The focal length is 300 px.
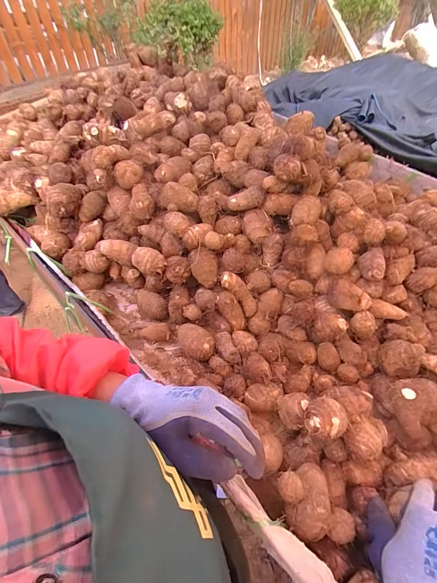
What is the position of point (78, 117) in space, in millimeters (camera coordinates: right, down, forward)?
(-366, -455, 789)

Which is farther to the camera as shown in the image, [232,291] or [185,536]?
[232,291]

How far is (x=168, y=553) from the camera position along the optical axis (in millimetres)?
199

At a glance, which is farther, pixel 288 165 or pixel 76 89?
pixel 76 89

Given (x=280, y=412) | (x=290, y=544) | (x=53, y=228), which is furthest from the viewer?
(x=53, y=228)

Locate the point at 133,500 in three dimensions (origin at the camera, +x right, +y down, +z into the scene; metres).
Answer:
(-0.054, 0.133, 0.192)

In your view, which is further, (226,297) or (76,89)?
(76,89)

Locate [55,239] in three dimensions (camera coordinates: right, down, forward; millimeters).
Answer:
(-305, -97, 566)

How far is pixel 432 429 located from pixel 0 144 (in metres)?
1.127

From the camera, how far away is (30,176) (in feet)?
2.006

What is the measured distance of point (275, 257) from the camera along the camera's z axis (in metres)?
0.560

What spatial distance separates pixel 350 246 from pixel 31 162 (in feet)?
2.485

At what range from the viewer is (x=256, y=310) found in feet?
1.782

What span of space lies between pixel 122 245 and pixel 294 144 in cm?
34.4

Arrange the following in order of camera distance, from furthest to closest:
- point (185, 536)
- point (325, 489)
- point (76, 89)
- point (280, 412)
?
point (76, 89) > point (280, 412) > point (325, 489) > point (185, 536)

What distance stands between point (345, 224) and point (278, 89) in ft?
6.798

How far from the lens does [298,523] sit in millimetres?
332

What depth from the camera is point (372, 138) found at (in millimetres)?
1837

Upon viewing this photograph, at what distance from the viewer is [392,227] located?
51.3 centimetres

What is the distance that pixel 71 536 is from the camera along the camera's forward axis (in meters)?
0.166

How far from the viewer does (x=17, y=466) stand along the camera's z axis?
175mm

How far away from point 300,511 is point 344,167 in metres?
0.776

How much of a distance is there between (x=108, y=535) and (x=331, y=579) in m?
0.259
